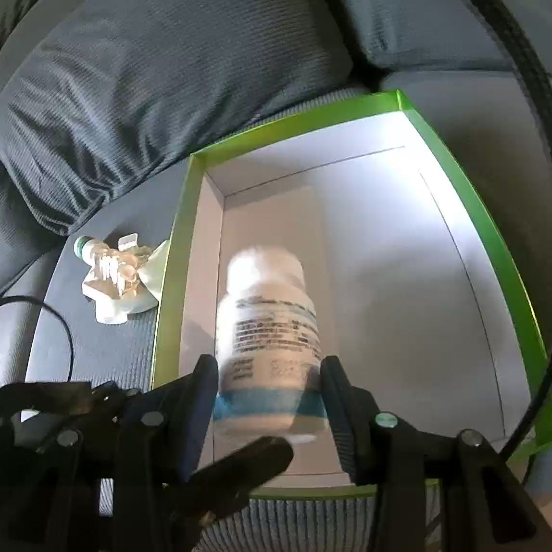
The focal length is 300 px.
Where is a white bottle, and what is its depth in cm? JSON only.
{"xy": [268, 344], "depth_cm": 11.7}
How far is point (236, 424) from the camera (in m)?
0.106
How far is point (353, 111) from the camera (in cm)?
21.6
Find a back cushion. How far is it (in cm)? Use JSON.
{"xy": [158, 66], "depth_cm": 29.2}
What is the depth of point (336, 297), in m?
0.210
